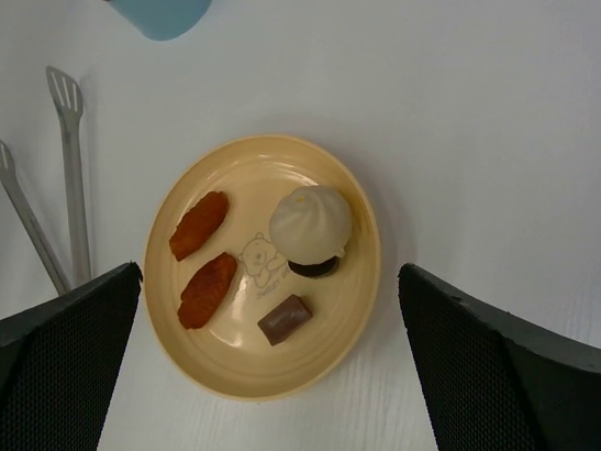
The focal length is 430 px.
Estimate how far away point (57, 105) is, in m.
0.500
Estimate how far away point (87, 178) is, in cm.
45.3
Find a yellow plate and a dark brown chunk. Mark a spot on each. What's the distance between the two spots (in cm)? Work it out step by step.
Yellow plate: at (226, 355), depth: about 33.3 cm
Dark brown chunk: at (290, 316), depth: about 30.4 cm
Gap across the image: about 6.1 cm
Depth gap = 33.3 - 30.4 = 2.9 cm
Straight-line distance = sqrt(gap across the image^2 + depth gap^2) = sqrt(6.1^2 + 2.9^2) = 6.8 cm
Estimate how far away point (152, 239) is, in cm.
36.6
